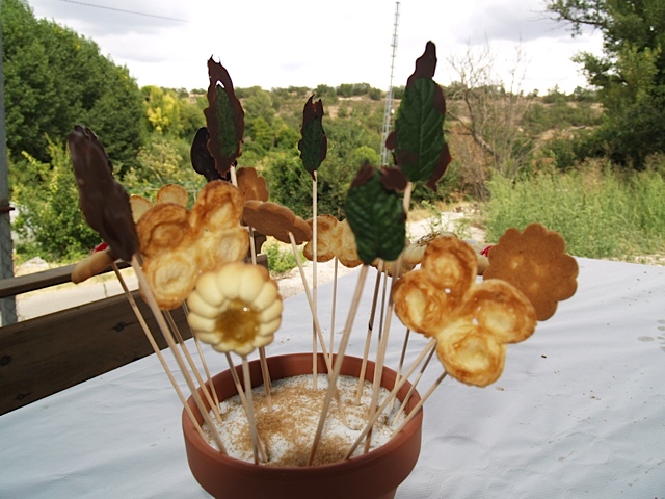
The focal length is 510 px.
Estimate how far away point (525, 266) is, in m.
0.337
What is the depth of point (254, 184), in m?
0.472
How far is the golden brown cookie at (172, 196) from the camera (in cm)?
40.6
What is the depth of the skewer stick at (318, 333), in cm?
43.6
